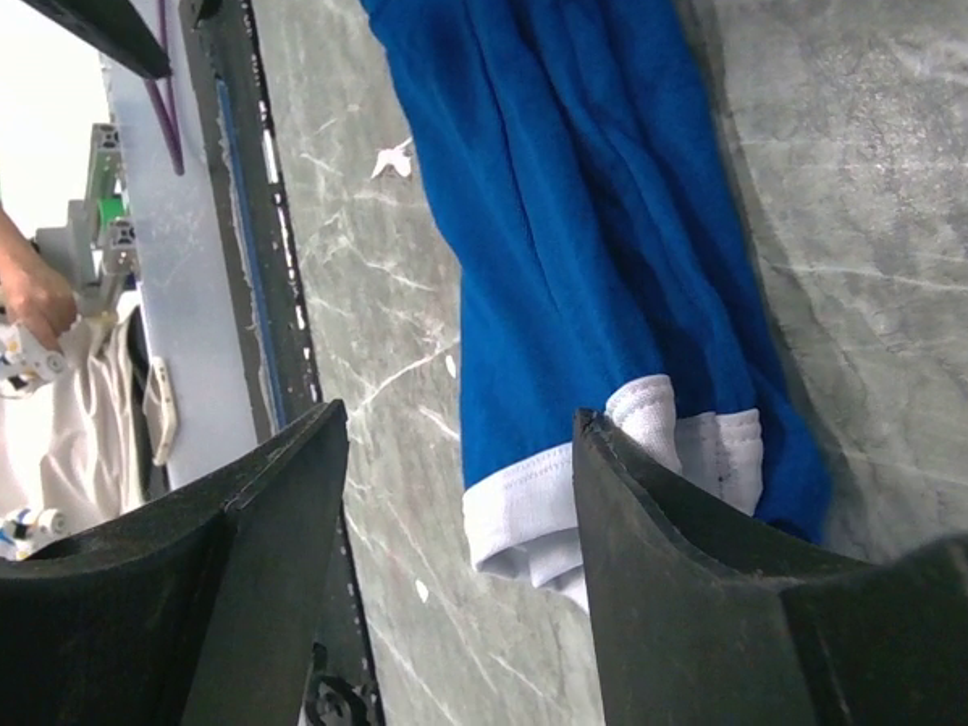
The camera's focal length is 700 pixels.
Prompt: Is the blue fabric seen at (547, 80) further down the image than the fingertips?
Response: No.

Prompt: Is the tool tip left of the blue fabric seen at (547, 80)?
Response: Yes.

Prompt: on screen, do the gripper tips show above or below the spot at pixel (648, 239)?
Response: In the photo, the gripper tips are below the spot at pixel (648, 239).

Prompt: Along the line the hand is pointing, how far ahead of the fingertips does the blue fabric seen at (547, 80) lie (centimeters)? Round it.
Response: Estimated 6 centimeters.

